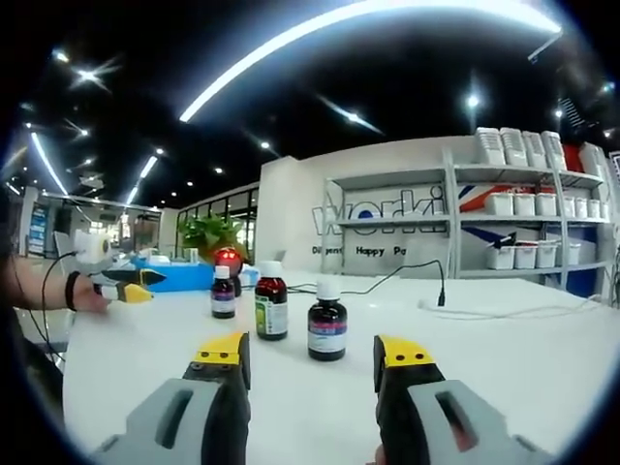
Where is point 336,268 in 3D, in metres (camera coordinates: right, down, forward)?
(0.257, 0.417, 2.818)

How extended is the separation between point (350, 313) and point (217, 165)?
14.967 ft

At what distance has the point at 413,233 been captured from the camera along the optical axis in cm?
242.3

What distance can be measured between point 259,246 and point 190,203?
417.9 centimetres

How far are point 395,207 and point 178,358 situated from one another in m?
2.743

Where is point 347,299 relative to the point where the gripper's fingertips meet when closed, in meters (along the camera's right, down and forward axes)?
(0.071, 0.117, 0.430)

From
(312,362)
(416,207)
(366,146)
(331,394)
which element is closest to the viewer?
(331,394)

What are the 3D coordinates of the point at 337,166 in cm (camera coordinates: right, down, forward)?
(30.7, -113.7, 307.3)

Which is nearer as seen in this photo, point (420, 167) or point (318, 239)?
point (420, 167)

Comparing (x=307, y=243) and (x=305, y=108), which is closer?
(x=305, y=108)

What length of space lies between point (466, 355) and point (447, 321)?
0.149m

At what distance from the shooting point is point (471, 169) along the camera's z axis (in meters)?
1.700

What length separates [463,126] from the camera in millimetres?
2160

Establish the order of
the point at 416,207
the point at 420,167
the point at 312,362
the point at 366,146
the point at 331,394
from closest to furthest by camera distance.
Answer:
the point at 331,394 < the point at 312,362 < the point at 420,167 < the point at 416,207 < the point at 366,146

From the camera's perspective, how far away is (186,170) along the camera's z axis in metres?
4.025

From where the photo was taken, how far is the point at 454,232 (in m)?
1.653

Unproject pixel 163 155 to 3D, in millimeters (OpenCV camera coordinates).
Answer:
(-3296, -1774, 3186)

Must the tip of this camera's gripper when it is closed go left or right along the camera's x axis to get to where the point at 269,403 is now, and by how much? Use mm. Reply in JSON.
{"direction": "left", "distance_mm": 52}

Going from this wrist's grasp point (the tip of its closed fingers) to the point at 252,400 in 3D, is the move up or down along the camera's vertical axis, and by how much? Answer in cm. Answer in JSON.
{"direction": "down", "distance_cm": 8.2}

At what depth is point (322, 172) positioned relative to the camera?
319.2 cm

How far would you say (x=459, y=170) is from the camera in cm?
180.4

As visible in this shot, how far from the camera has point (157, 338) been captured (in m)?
0.193

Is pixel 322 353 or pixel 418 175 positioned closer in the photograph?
pixel 322 353

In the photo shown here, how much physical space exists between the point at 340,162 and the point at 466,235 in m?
2.126

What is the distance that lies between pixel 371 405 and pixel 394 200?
273.0cm

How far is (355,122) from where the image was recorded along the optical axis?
8.912 feet

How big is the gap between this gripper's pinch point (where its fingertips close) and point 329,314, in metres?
0.096
